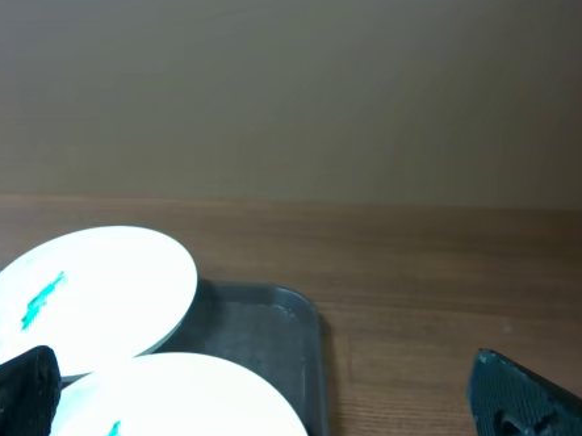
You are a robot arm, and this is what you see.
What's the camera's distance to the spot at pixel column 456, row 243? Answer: It's 542 mm away.
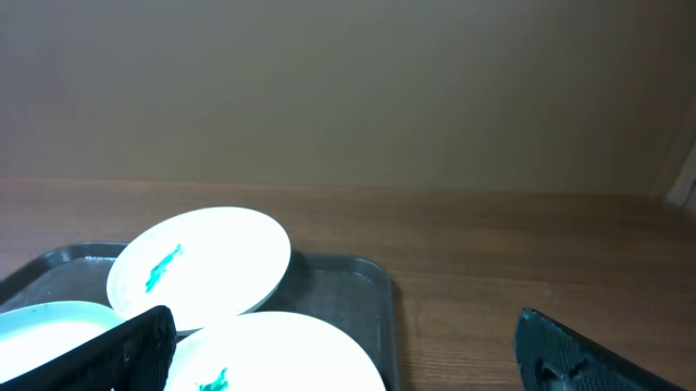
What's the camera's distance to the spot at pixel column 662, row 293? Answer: It's 386 mm away.
